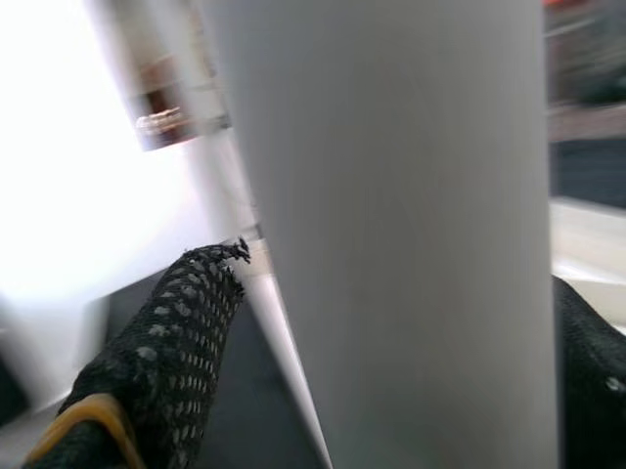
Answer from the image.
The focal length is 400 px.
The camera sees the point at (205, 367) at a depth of 6.9 cm.
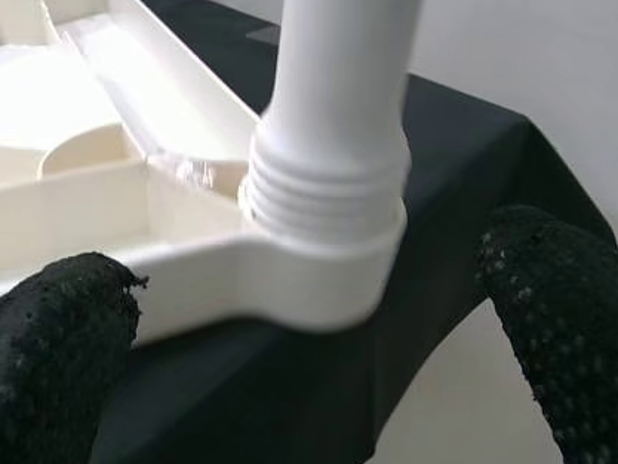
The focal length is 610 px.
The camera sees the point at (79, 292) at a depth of 8.1 cm.
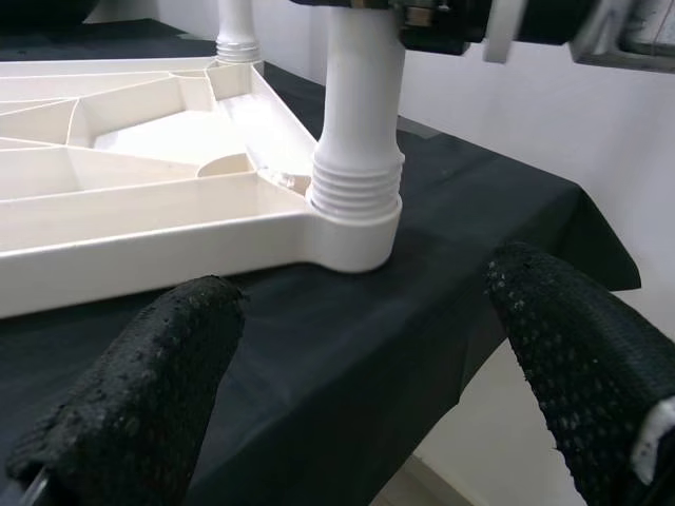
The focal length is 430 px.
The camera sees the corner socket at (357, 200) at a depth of 24.7 cm.
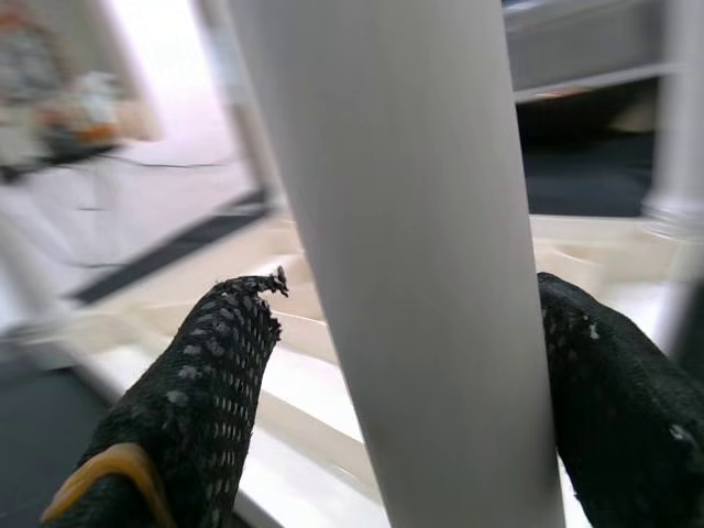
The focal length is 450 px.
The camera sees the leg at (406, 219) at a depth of 5.7 cm.
